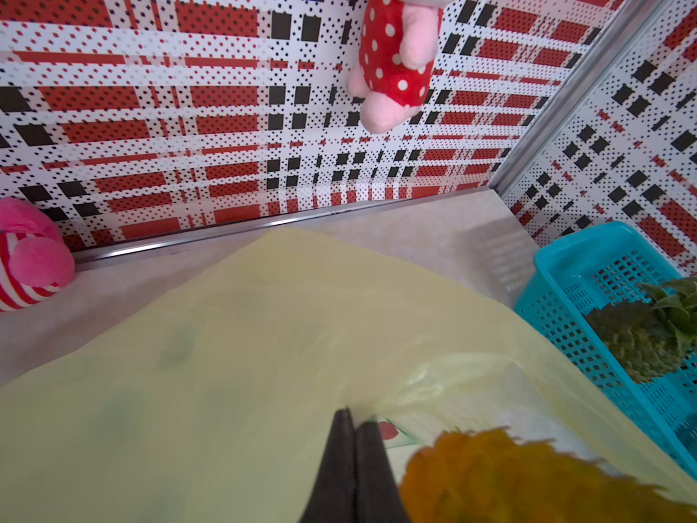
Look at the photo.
the surface at (65, 219)/the surface at (353, 178) closer to camera = surface at (65, 219)
the surface at (64, 191)/the surface at (393, 178) closer to camera = surface at (64, 191)
the surface at (257, 84)/the surface at (529, 82) closer to camera = surface at (257, 84)
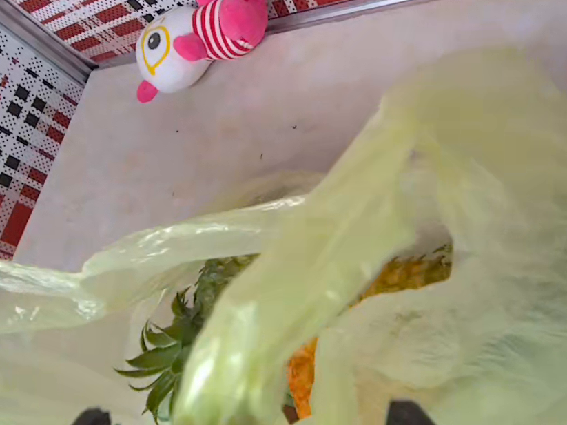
the surface at (63, 213)/the surface at (311, 26) closer to camera = surface at (311, 26)
the surface at (536, 4)/the surface at (51, 129) closer to camera = surface at (536, 4)
the surface at (111, 84)/the surface at (238, 43) closer to camera = surface at (238, 43)
